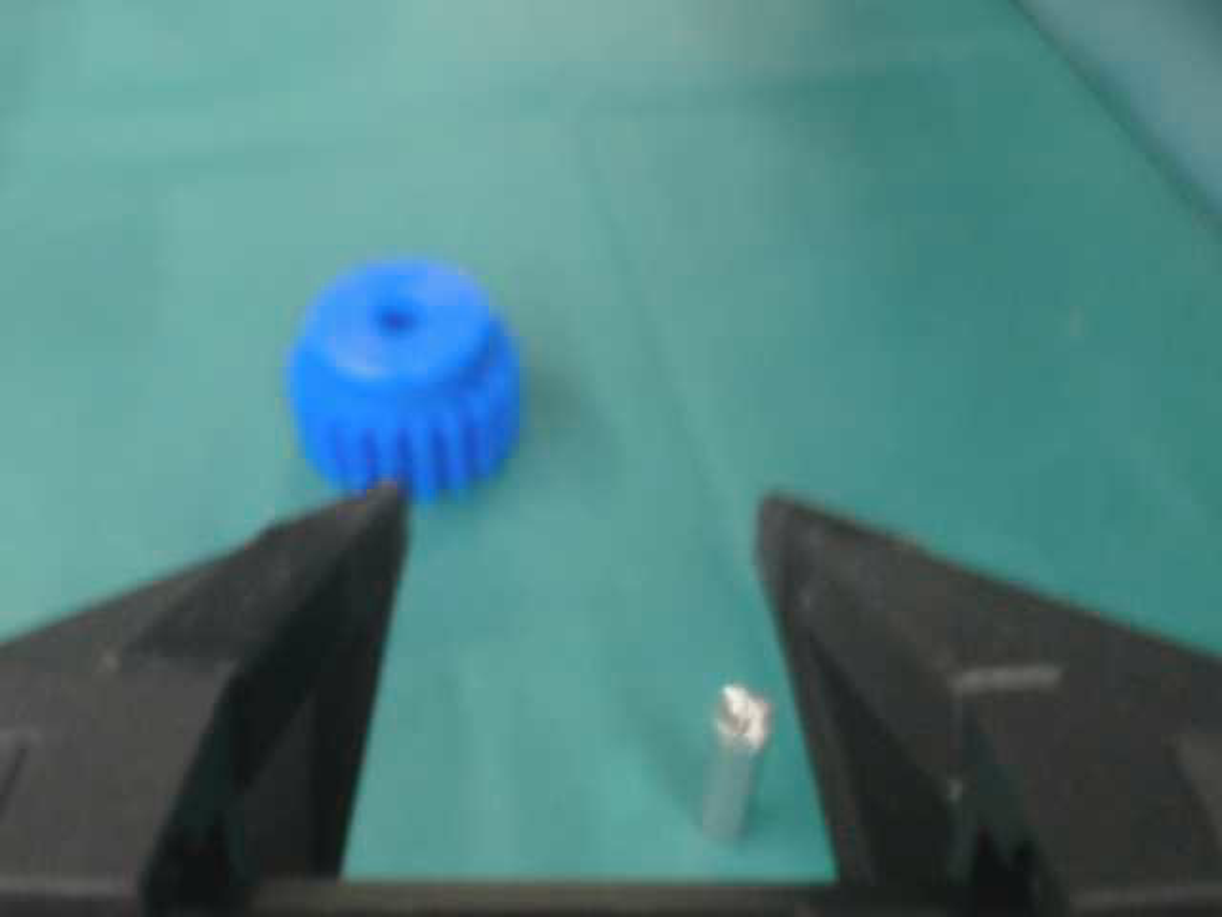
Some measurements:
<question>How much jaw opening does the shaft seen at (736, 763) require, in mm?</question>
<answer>10</answer>
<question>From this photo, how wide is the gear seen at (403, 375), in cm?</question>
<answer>6.4</answer>
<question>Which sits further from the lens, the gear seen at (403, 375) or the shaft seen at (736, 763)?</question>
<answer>gear</answer>
